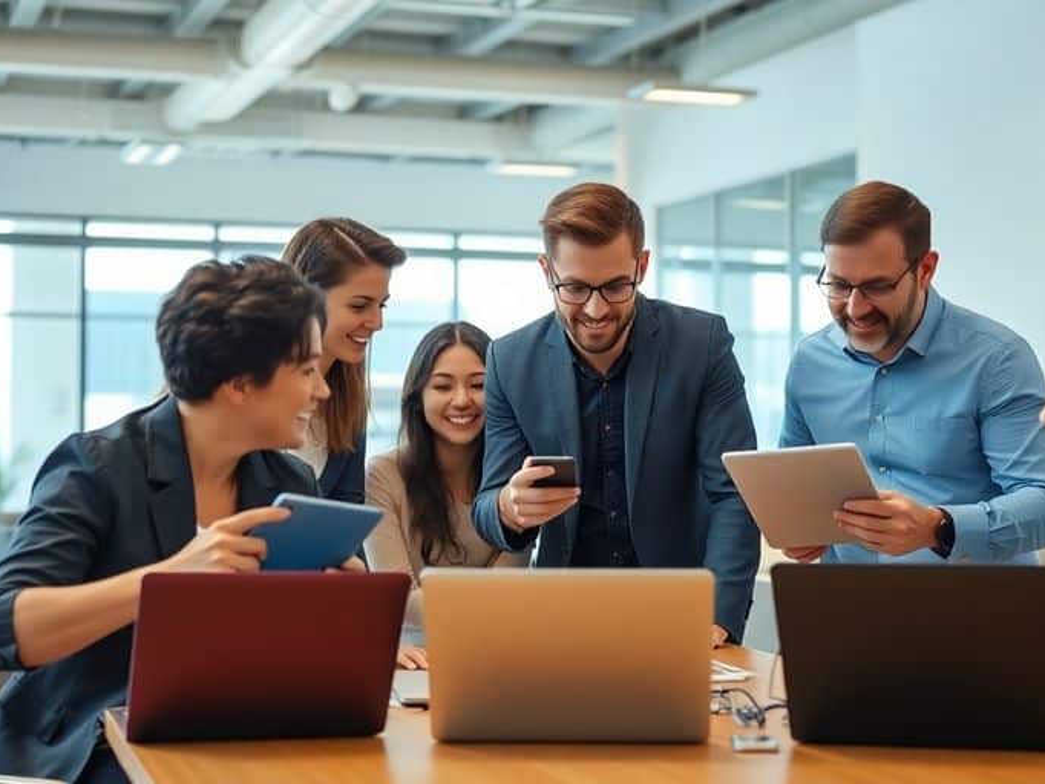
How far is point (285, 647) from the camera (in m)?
2.395
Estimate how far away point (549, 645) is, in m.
2.371
